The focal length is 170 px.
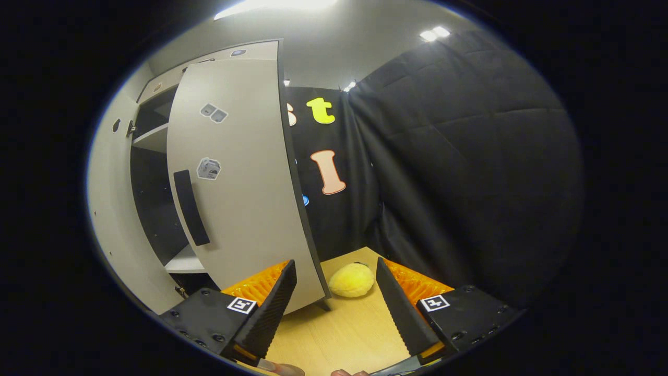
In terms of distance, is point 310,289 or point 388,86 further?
point 388,86

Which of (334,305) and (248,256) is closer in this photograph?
(248,256)

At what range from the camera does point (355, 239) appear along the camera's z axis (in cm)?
109.5

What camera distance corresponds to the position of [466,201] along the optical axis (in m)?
0.587

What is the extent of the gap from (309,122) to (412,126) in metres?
0.648

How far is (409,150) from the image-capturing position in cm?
81.6

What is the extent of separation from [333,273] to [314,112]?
3.820ft

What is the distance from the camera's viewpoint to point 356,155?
1.125 m

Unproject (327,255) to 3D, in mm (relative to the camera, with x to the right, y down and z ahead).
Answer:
(-47, 459, 988)

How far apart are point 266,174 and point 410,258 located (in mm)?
1046

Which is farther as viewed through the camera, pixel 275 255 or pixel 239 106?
pixel 275 255

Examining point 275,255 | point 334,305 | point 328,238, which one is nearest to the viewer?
point 275,255

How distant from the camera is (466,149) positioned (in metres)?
0.526

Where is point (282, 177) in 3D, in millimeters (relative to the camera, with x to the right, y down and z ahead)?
(-114, -35, 339)

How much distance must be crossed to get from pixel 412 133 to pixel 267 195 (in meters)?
0.793

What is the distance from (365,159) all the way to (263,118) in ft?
3.002

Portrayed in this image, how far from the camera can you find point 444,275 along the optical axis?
0.709 metres

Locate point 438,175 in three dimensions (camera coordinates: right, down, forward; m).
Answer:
(0.507, -0.093, 0.702)

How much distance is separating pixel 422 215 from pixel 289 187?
2.623 feet

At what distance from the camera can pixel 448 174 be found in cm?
64.5

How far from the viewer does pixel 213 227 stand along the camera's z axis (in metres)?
0.257

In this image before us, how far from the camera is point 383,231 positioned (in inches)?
44.17

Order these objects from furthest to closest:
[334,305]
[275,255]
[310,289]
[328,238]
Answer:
[328,238], [334,305], [310,289], [275,255]
